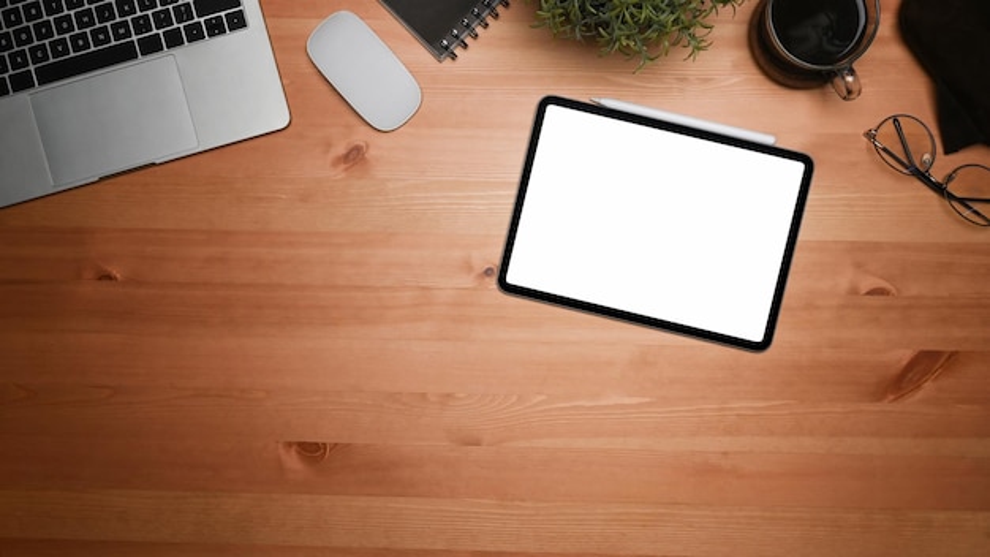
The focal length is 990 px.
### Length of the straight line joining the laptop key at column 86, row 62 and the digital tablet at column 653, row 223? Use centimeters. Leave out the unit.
51.7

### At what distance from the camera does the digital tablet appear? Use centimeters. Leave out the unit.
86.7

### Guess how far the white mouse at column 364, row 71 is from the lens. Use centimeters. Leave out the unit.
86.7

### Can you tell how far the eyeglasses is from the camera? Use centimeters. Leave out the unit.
87.2

